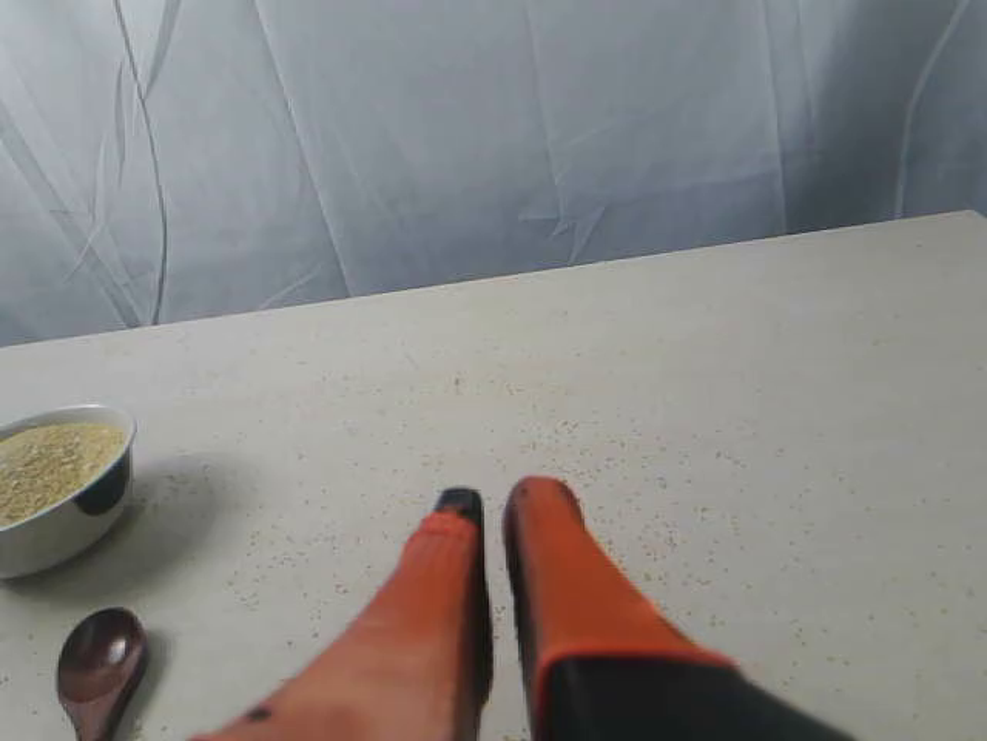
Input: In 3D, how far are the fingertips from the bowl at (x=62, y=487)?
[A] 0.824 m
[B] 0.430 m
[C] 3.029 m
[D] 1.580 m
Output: B
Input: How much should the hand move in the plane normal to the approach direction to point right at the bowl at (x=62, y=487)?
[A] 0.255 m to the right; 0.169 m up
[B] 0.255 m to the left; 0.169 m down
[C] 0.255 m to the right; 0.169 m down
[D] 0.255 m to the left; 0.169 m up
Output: B
